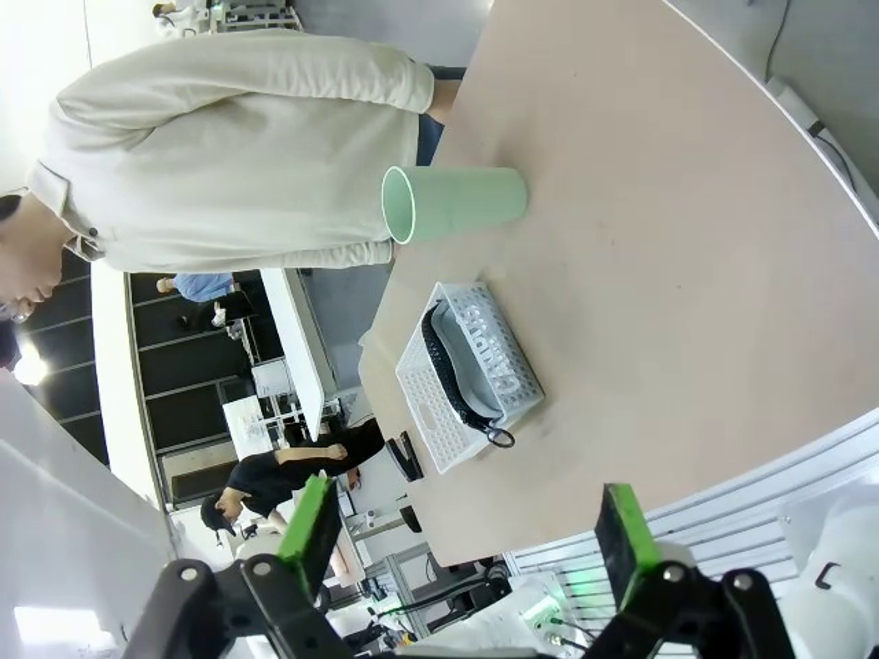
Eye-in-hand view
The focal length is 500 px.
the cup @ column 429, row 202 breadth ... 0.066 meters
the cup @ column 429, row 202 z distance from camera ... 0.470 meters
